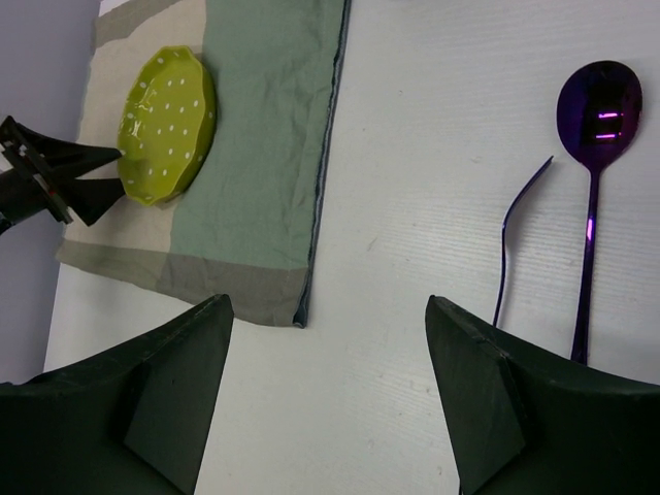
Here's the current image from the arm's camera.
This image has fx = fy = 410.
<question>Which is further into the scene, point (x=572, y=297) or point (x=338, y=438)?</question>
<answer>Point (x=338, y=438).</answer>
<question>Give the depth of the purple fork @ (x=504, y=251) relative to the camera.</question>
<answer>250 mm.</answer>
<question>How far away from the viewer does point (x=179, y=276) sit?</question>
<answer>450 mm.</answer>
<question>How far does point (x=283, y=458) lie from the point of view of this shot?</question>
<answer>345 mm.</answer>
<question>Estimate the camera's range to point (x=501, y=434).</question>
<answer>82 mm.</answer>
